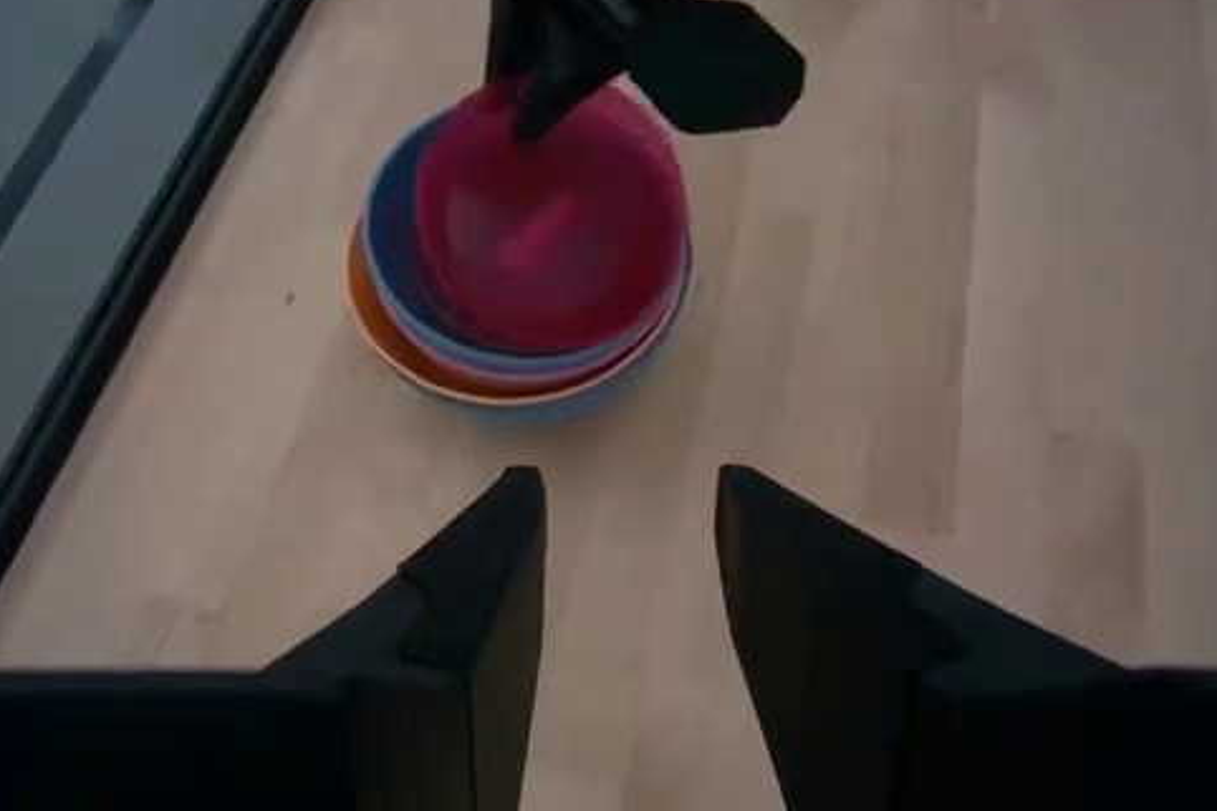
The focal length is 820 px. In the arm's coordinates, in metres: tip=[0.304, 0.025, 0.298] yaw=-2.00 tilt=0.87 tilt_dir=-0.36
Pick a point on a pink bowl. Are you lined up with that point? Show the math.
Pink bowl: pixel (554, 213)
Where the gripper would land if lowered straight down: (645, 734)
Gap right in the image: about -0.032 m
Gap up in the image: about 0.213 m
Image right, in the arm's axes = (cos(yaw), sin(yaw)) = (cos(-2.00), sin(-2.00)) = (-0.416, -0.909)
Image up, in the arm's axes = (-sin(yaw), cos(yaw)) = (0.909, -0.416)
Move = gap right * image right + gap up * image up = -0.032 * (-0.416, -0.909) + 0.213 * (0.909, -0.416) = (0.207, -0.060) m
Goal = tip + move = (0.304, 0.025) + (0.207, -0.060) = (0.511, -0.035) m
Length of the move = sqrt(0.207^2 + (-0.060)^2) = 0.216 m
Lined up (within 0.02 m)? 0.216 >= 0.02, so no
